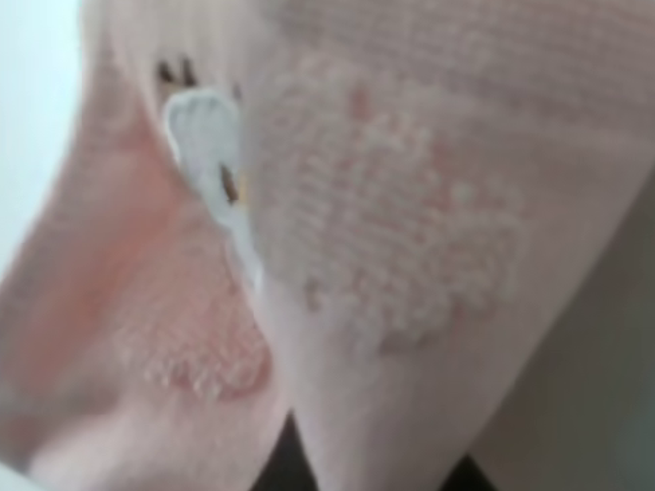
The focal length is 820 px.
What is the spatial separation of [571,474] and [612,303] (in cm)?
3.0

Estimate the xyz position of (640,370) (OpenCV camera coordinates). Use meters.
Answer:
(0.045, 0.018, 0.117)

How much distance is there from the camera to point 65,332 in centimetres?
14.9

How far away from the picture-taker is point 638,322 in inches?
4.57

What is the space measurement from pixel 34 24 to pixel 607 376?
0.240 meters

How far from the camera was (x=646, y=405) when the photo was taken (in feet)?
0.385

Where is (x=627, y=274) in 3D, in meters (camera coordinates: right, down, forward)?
(0.043, 0.004, 0.116)

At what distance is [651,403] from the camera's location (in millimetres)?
117

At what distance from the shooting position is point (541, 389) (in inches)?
5.21

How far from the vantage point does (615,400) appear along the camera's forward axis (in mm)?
121

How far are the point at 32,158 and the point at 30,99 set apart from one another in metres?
0.022

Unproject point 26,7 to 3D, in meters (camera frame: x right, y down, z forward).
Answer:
(-0.106, -0.084, 0.291)

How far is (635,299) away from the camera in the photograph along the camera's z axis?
0.380 feet

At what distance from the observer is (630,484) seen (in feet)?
0.400

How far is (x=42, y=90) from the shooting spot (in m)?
0.292
